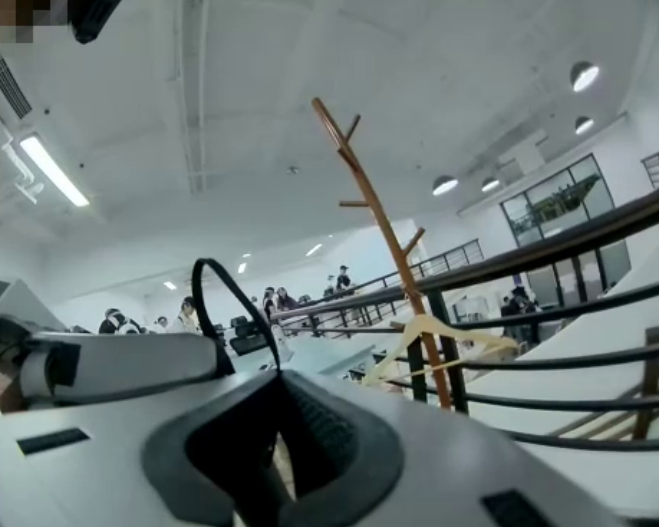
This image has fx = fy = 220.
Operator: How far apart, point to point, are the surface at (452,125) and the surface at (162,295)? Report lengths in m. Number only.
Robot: 7.75
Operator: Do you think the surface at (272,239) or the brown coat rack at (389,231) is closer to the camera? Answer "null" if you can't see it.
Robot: brown coat rack at (389,231)
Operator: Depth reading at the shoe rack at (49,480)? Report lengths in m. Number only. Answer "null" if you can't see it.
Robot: null
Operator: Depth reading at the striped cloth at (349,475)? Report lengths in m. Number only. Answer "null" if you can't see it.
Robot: null
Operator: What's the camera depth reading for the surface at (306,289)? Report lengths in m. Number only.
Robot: 5.35
